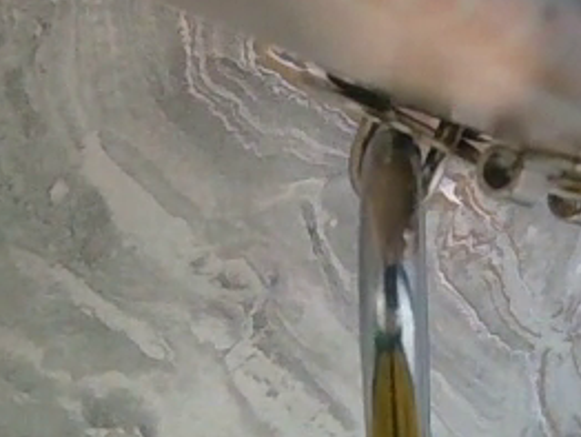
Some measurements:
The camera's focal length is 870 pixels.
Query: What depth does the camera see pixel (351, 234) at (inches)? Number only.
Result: 6.2
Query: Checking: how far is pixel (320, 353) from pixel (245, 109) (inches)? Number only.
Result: 2.1
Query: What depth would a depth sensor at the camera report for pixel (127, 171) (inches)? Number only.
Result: 4.8
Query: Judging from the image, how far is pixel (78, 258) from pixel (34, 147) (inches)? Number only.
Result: 0.7
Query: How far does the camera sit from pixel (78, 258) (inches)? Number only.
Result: 4.8
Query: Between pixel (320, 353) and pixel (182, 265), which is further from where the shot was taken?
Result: pixel (320, 353)
